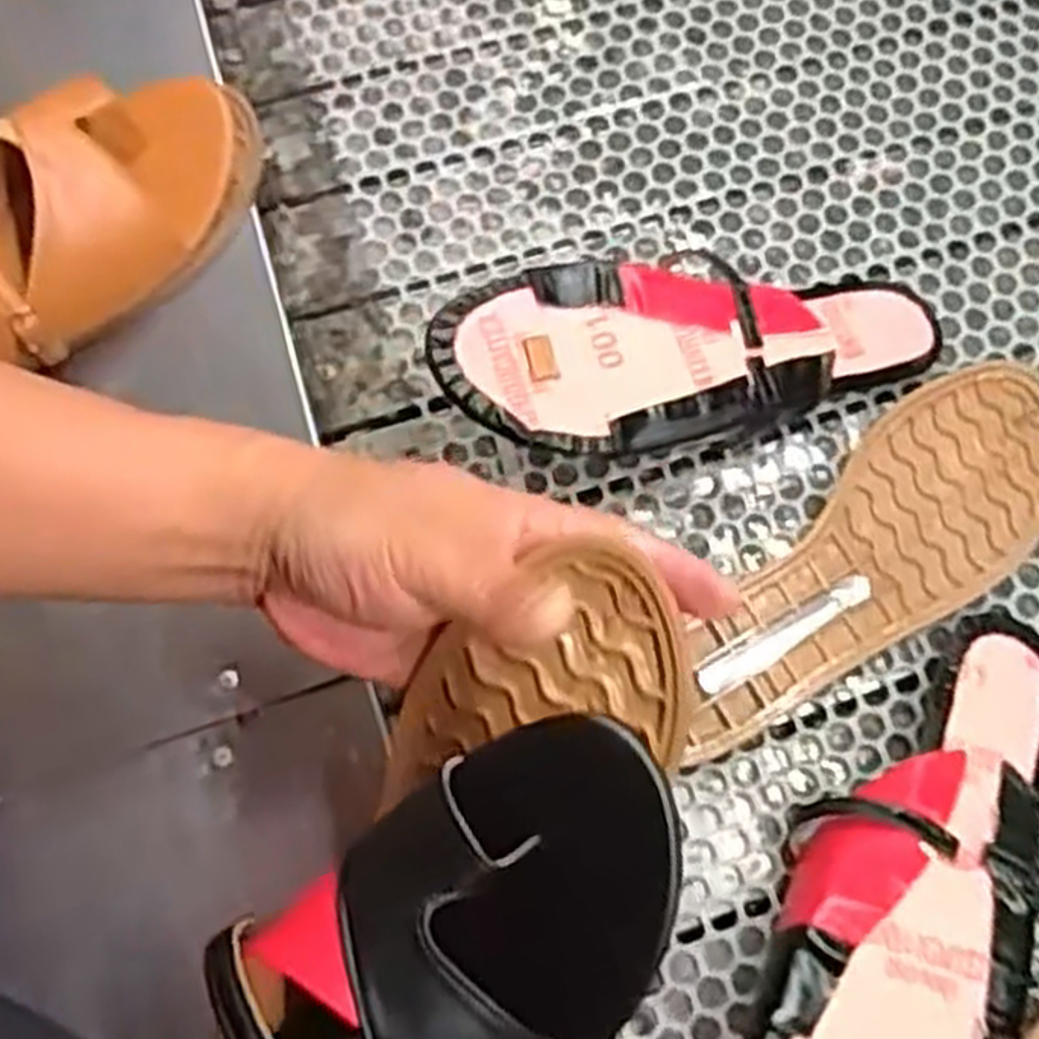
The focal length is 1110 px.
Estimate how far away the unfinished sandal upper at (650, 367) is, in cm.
51.9
